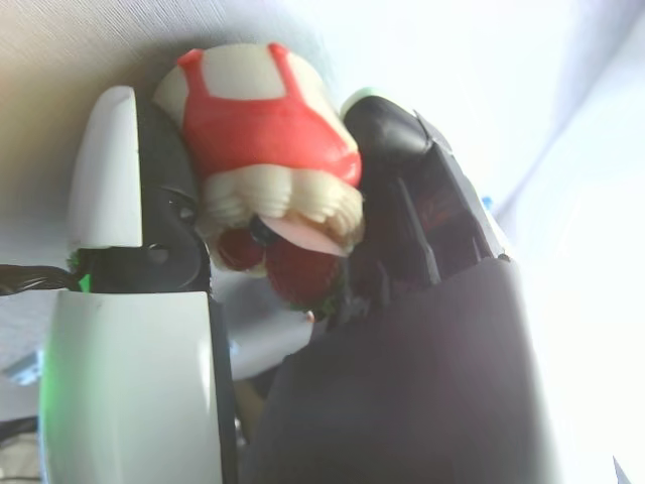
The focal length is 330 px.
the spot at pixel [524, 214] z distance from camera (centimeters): 40.8
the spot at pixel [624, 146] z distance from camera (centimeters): 24.7
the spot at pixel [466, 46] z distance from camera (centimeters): 14.7
